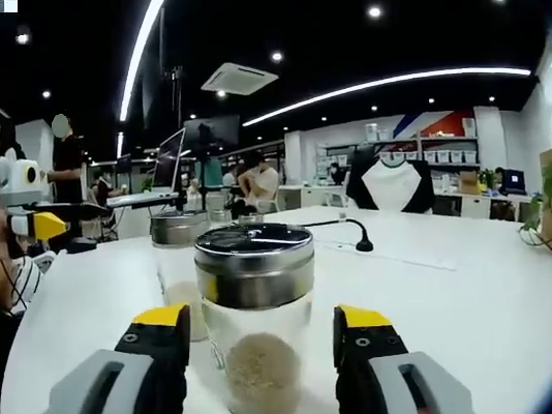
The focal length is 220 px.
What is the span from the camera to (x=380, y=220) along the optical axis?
2.321ft

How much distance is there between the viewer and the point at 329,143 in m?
5.769

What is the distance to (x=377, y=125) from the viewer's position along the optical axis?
15.588ft

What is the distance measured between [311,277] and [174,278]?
122 millimetres

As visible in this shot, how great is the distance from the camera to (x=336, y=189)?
360.7cm

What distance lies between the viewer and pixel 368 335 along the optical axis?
2.89 inches

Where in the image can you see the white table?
(470, 303)

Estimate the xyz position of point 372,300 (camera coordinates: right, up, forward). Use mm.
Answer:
(119, -113, 230)

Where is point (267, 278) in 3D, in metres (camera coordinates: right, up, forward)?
(-0.003, -0.025, 0.074)

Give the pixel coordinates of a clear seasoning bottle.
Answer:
[255,345]

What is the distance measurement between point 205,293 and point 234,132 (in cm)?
215.7

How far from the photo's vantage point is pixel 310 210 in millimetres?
1029

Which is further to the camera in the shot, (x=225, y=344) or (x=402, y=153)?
(x=402, y=153)

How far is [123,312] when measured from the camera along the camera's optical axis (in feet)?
0.641

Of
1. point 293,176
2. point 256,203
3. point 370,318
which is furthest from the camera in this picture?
point 293,176

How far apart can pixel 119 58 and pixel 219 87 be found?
169.8 centimetres

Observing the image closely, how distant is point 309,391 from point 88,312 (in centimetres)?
26.6

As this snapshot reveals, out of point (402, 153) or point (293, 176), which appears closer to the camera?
point (402, 153)

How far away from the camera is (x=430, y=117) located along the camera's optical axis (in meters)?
3.700
